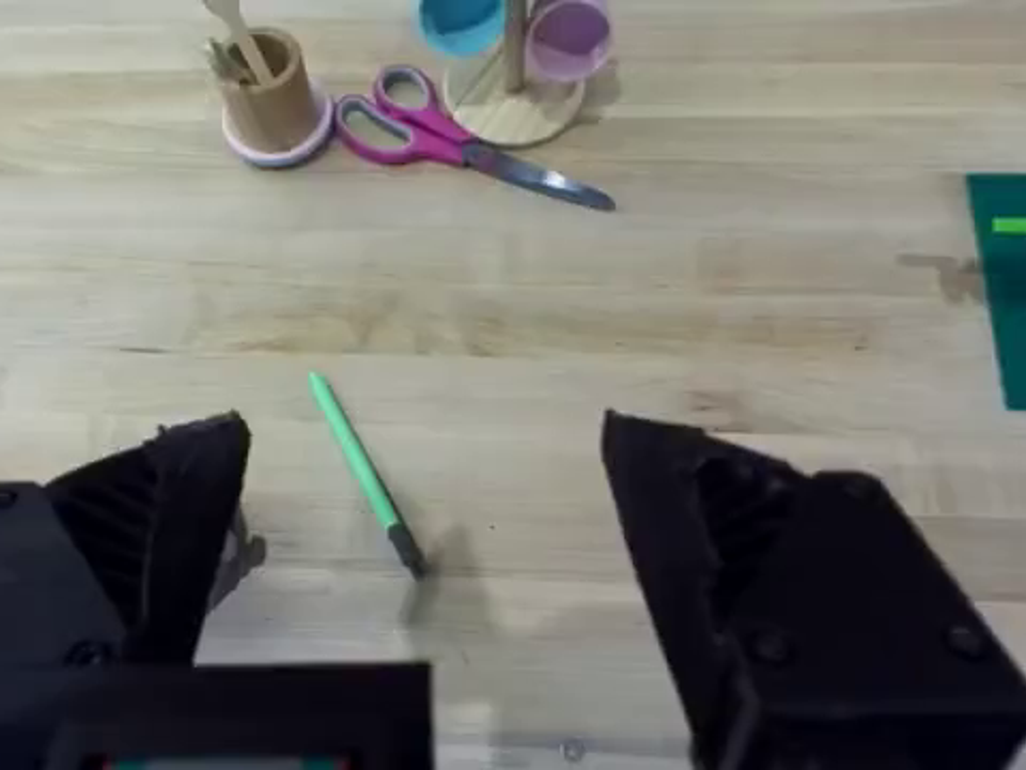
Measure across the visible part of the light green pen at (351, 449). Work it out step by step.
Real span ≈ 14.5 cm
Endpoints: (310, 373), (422, 577)
Apparent span = √((422 − 310)² + (577 − 373)²) = 233 px
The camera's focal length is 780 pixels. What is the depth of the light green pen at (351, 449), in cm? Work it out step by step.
Distance from the camera = focal length × real span / apparent span = 780 × 14.5 / 233 = 48.5 cm
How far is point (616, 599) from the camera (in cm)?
44.1
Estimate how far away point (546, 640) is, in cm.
43.7
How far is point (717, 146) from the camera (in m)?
0.53
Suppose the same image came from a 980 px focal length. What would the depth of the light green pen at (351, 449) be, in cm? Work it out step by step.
Distance from the camera = focal length × real span / apparent span = 980 × 14.5 / 233 = 61.0 cm
